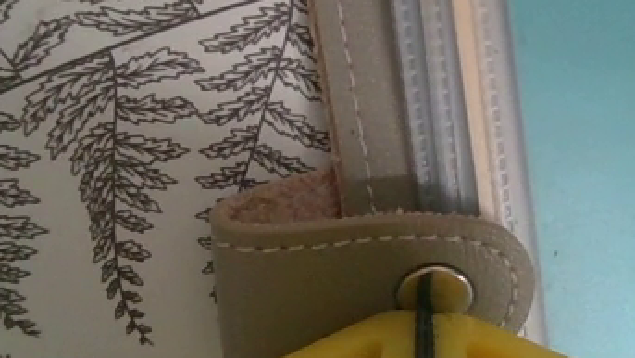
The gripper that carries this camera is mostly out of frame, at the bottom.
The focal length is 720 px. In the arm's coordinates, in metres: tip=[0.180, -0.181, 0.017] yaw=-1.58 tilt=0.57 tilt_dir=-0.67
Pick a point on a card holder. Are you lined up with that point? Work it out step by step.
Card holder: pixel (348, 12)
Where the gripper would land: (405, 333)
Error right in the image ≈ -0.008 m
Error up in the image ≈ 0.045 m
Image right, in the arm's axes = (cos(yaw), sin(yaw)) = (cos(-1.58), sin(-1.58)) = (-0.009, -1.000)
Image up, in the arm's axes = (-sin(yaw), cos(yaw)) = (1.000, -0.009)
Move = error right × image right + error up × image up = -0.008 × (-0.009, -1.000) + 0.045 × (1.000, -0.009) = (0.045, 0.008) m
Target = tip + move = (0.180, -0.181) + (0.045, 0.008) = (0.225, -0.173) m
Distance to move = √(0.045² + 0.008²) = 0.046 m
Lined up (within 0.02 m)? 0.046 ≥ 0.02, so no
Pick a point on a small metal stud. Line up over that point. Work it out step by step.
Small metal stud: pixel (441, 286)
Where the gripper would land: (405, 333)
Error right in the image ≈ 0.000 m
Error up in the image ≈ 0.010 m
Image right, in the arm's axes = (cos(yaw), sin(yaw)) = (cos(-1.58), sin(-1.58)) = (-0.009, -1.000)
Image up, in the arm's axes = (-sin(yaw), cos(yaw)) = (1.000, -0.009)
Move = error right × image right + error up × image up = 0.000 × (-0.009, -1.000) + 0.010 × (1.000, -0.009) = (0.010, 0.000) m
Target = tip + move = (0.180, -0.181) + (0.010, 0.000) = (0.190, -0.181) m
Distance to move = √(0.010² + 0.000²) = 0.010 m
Lined up to begin with (within 0.02 m)? 0.010 < 0.02, so yes
